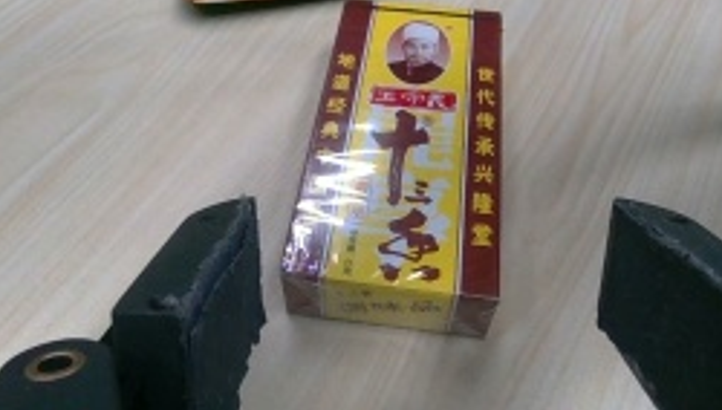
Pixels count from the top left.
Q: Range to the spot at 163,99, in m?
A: 0.235 m.
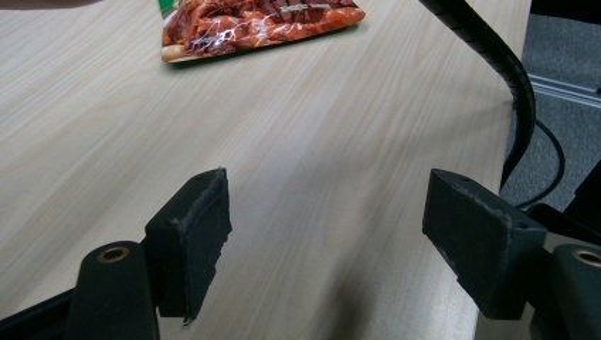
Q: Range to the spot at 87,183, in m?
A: 0.177 m.
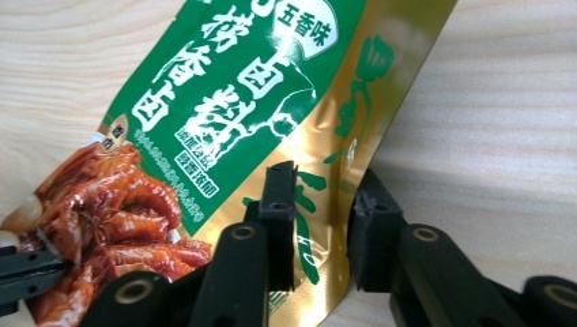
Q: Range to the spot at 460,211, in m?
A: 0.102 m.
